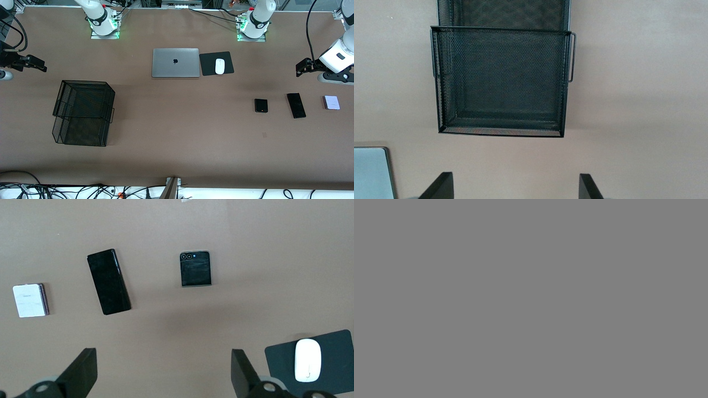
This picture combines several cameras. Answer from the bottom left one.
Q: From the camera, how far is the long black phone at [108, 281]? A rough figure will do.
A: About 0.57 metres.
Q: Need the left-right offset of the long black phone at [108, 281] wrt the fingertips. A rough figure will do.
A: Left: 0.17 metres.
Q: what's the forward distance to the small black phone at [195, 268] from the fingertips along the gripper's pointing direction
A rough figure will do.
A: About 0.39 metres.
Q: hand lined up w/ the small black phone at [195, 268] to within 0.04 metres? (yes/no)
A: No.
